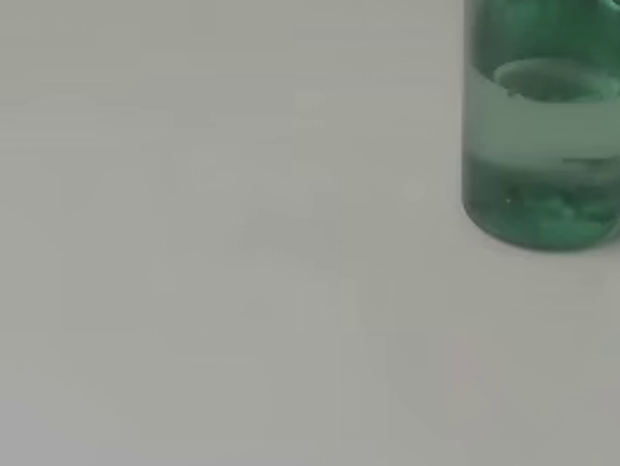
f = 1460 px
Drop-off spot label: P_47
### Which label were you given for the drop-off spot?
P_47

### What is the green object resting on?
The green object is on a plain pale surface.

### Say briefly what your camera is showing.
It shows the bottom of a translucent green container on a mostly empty pale surface.

### How far back from the lens is the white table @ (8, 246)? Roughly is fine.
roughly 479 millimetres

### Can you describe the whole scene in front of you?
I see a plain, pale grey or off-white surface that fills most of the view. In the upper right is the lower part of a green, see-through container, cut off by the edges of the picture. Nothing else stands out on the surface.

### So how far is point (167, 8) from the white table @ (8, 246)? Roughly is fine.
roughly 134 millimetres

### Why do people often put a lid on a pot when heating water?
A lid keeps the heat in, so the water boils sooner.

